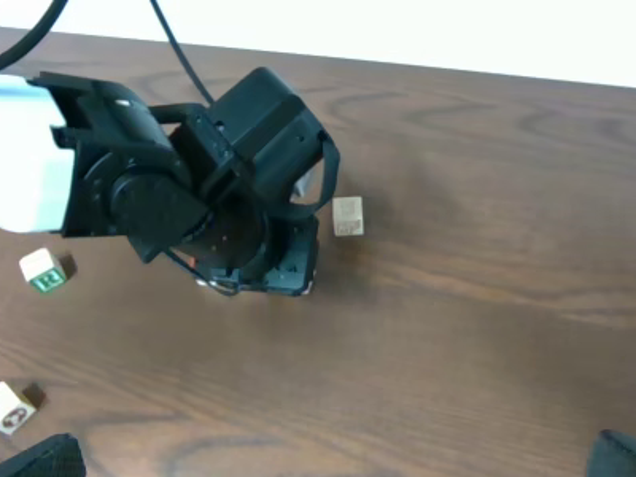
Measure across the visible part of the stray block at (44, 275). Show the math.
Physical size: about 4.3 cm
Edge pixels: (33, 253), (52, 290)
Size in pixels = sqrt((52 - 33)^2 + (290 - 253)^2) = 42 px
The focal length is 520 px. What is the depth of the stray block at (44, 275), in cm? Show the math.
Depth = focal length * physical size / size in pixels = 520 * 4.3 / 42 = 53.2 cm
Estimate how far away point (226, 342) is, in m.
0.50
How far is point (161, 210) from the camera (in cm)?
28.0
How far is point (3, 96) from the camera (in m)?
0.23
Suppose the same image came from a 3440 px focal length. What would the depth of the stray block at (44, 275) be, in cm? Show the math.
Depth = focal length * physical size / size in pixels = 3440 * 4.3 / 42 = 352.2 cm
